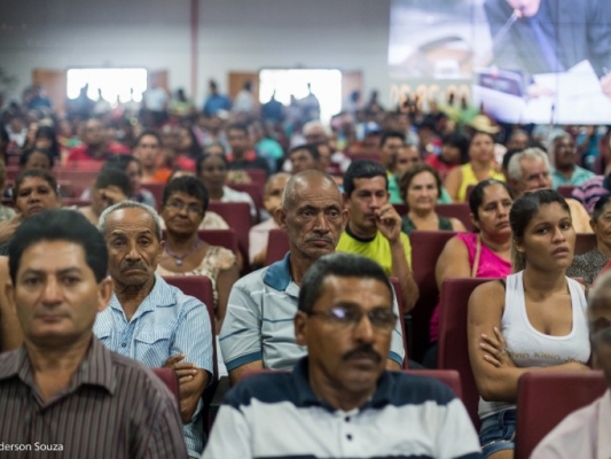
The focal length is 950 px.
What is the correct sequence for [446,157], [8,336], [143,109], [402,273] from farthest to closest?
[143,109] → [446,157] → [402,273] → [8,336]

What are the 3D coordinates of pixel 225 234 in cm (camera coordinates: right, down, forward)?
(-35, 2, 422)

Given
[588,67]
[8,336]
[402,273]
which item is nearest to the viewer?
[8,336]

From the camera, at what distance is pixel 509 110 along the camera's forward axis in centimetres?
700

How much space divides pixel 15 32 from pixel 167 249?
13.2 m

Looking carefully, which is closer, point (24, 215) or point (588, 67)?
point (24, 215)

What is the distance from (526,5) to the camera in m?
6.32

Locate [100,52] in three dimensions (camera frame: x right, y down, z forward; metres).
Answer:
(-3.50, -3.02, 16.33)

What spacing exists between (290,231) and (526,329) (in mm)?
736

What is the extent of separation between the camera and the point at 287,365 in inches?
101

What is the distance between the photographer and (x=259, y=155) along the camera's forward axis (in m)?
9.71

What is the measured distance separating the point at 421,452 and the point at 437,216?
3.02 m

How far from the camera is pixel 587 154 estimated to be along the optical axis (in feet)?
25.8

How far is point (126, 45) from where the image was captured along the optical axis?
54.1 ft

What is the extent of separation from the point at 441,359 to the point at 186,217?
5.30ft

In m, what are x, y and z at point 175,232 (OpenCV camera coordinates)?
(-0.55, 0.01, 4.06)

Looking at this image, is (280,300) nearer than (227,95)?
Yes

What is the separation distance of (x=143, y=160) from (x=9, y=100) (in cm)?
1074

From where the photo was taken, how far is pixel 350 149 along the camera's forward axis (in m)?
12.0

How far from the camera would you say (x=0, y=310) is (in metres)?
2.40

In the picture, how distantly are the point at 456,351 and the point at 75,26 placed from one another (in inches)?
566

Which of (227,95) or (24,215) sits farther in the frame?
(227,95)

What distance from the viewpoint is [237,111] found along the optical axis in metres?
14.7
